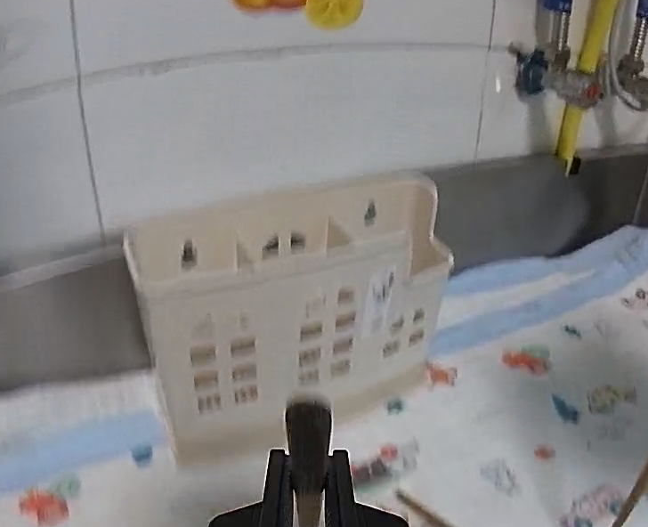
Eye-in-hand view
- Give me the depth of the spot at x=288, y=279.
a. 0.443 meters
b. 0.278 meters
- b
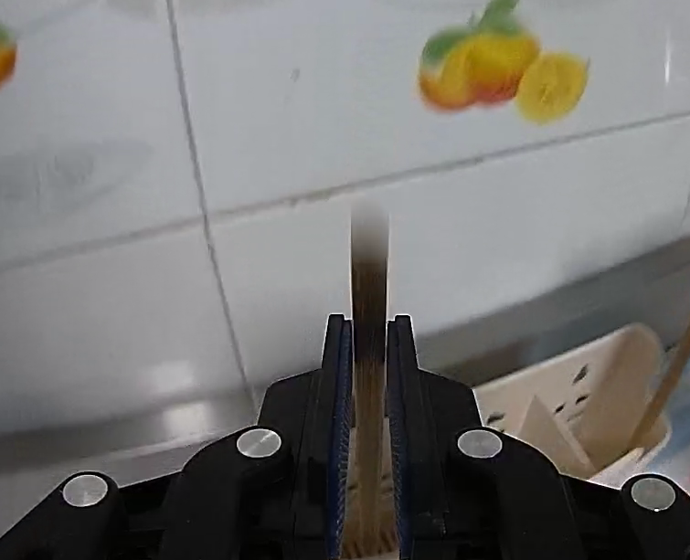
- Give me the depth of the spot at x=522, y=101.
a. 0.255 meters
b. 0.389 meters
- a
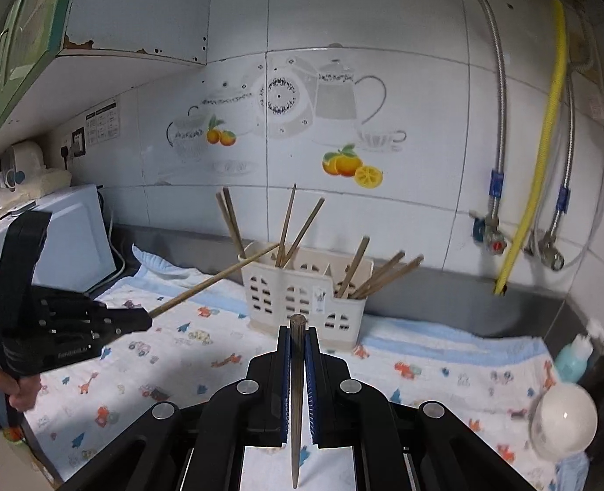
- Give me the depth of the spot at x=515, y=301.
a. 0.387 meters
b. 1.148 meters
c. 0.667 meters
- a
